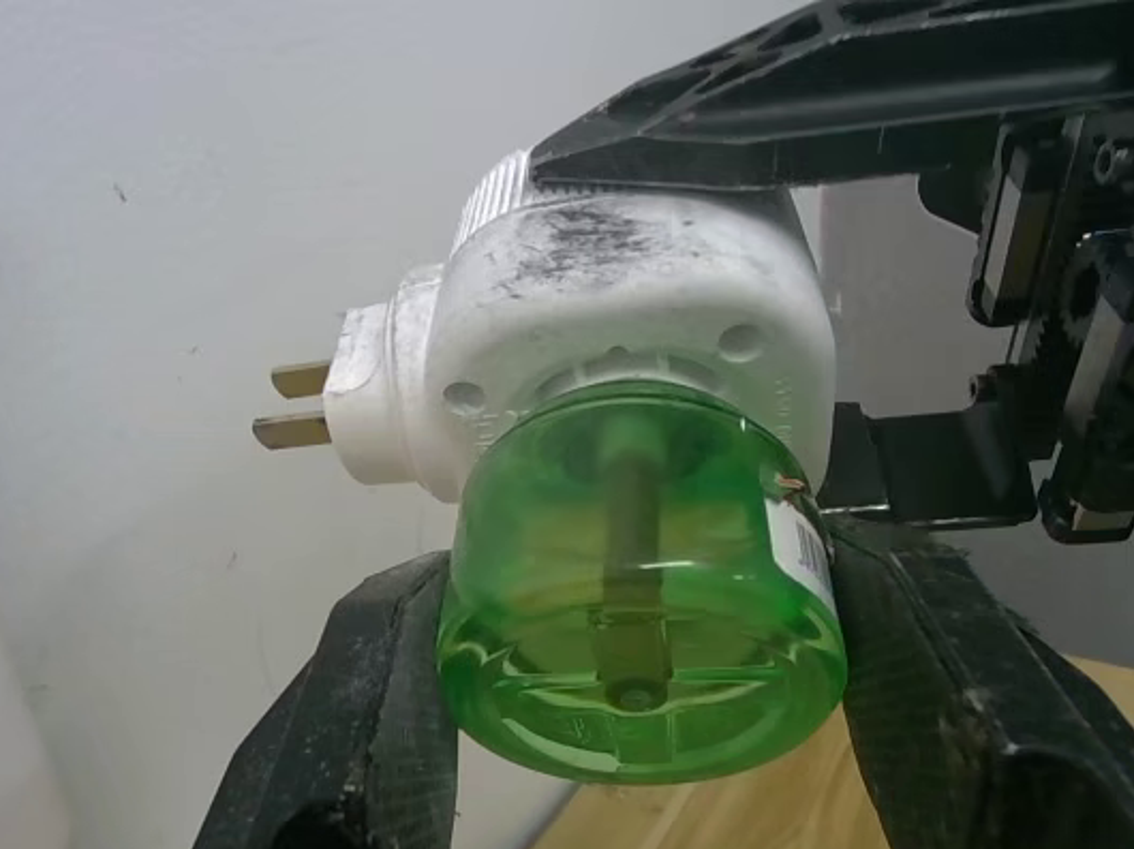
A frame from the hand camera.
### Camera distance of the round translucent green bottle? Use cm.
7.7 cm.

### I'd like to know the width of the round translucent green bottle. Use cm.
3.8 cm.

